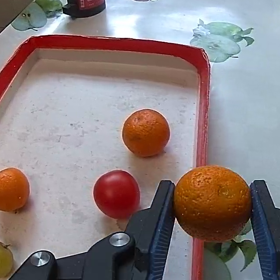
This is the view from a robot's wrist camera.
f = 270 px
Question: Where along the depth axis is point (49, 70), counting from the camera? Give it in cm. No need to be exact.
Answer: approx. 29 cm

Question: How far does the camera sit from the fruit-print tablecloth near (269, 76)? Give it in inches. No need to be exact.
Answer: approx. 11 in

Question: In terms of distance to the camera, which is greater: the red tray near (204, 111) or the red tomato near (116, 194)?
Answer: the red tray

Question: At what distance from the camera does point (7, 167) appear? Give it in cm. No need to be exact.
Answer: approx. 22 cm

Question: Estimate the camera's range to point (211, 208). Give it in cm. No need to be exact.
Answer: approx. 10 cm

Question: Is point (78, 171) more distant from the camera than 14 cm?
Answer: yes

